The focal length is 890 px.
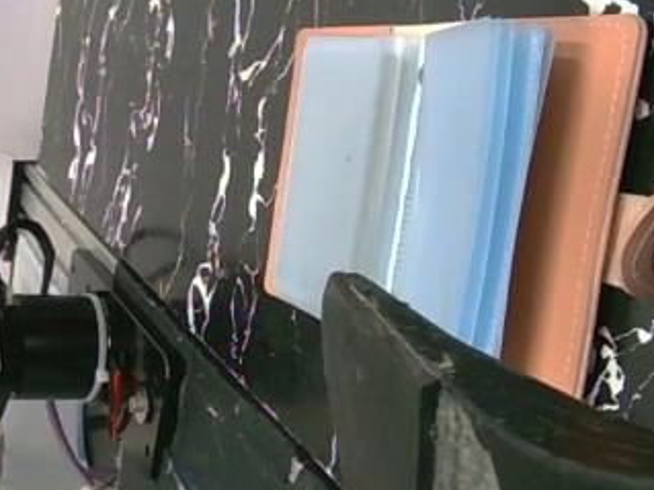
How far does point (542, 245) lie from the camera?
231 mm

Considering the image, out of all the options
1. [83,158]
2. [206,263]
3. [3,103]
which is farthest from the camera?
[3,103]

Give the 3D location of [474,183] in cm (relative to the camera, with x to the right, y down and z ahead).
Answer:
(3.4, -1.5, 22.5)

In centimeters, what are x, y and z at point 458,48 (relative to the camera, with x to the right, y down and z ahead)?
(3.3, -5.1, 23.8)

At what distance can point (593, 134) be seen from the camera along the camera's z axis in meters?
0.22

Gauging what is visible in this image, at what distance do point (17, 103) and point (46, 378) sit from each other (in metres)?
0.34

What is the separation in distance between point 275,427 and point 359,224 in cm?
11.2

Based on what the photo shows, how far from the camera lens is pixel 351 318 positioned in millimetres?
132

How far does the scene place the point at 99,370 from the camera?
501 mm

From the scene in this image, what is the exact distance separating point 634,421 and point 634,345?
0.056 ft

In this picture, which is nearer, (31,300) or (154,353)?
(154,353)

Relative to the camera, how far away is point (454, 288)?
230mm

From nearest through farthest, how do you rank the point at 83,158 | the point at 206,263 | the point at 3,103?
the point at 206,263, the point at 83,158, the point at 3,103

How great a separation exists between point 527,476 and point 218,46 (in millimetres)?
372

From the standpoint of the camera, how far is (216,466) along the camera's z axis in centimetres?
41.1

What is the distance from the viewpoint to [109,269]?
0.56 metres

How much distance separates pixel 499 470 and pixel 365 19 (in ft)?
0.84

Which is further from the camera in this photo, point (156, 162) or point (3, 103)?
point (3, 103)

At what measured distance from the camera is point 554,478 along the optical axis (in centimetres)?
7.1

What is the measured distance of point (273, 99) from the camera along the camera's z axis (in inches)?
14.71

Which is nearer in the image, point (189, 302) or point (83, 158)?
point (189, 302)

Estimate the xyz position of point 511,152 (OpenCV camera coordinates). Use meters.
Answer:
(0.042, -0.022, 0.221)

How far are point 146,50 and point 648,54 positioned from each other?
351 mm
